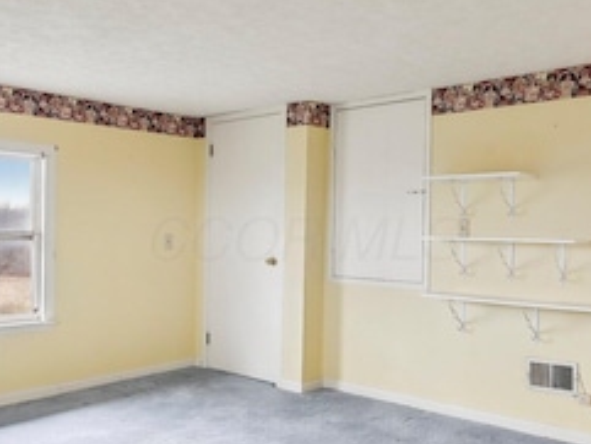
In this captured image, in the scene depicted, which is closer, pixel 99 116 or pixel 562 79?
pixel 562 79

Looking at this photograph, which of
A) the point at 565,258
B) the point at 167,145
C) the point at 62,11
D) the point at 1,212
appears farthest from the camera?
the point at 167,145

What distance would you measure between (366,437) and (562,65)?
251cm

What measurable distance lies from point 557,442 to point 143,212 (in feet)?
11.5

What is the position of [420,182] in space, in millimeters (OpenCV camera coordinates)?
(882, -272, 4691)

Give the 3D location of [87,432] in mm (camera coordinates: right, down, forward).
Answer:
(-1254, 1275, 4025)

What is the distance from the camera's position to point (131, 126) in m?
5.42

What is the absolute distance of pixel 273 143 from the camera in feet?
17.7

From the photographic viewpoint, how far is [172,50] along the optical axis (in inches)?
144

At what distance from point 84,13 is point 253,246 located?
2.79 m

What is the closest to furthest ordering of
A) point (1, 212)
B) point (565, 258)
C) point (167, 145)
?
1. point (565, 258)
2. point (1, 212)
3. point (167, 145)

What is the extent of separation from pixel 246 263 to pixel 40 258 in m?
1.61

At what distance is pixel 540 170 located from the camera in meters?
4.14

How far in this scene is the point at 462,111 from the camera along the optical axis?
450 cm

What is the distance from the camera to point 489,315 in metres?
4.32

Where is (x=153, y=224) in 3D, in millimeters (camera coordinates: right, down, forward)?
(-1182, 24, 5596)

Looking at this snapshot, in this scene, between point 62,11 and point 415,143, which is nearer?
point 62,11

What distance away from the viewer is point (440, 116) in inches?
181

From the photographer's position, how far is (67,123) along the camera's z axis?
5.01m

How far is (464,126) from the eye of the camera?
14.7 ft

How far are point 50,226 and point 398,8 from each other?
3131 mm

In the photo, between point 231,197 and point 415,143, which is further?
point 231,197

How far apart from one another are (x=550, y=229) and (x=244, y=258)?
8.28ft
